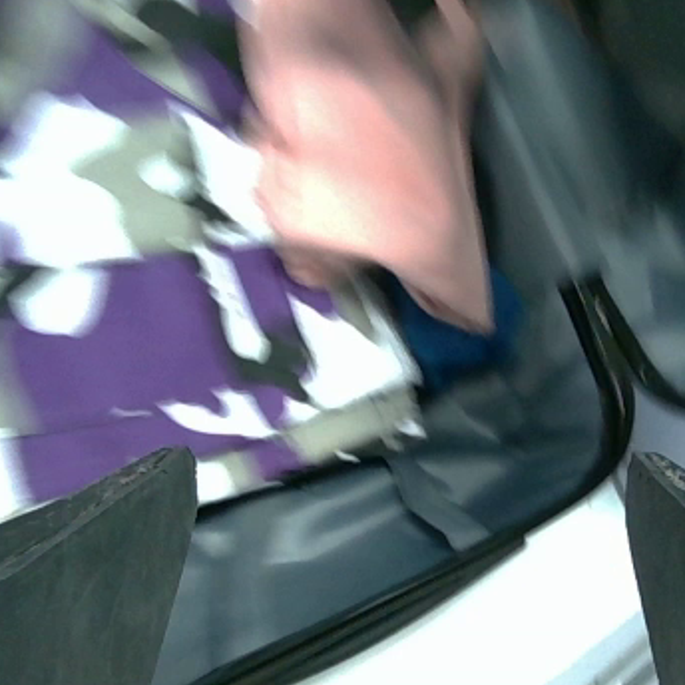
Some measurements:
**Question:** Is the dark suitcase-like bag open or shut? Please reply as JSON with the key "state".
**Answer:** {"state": "open"}

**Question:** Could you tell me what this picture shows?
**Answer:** A blurry view of a person's hand by purple, white and grey patterned fabric in a dark, fabric-lined bag, with gripper fingers at the lower edges.

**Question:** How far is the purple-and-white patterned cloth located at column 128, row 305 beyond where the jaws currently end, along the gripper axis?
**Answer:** 0.165 m

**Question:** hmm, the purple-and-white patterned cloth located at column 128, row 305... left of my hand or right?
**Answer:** left

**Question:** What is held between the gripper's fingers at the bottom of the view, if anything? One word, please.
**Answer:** Nothing

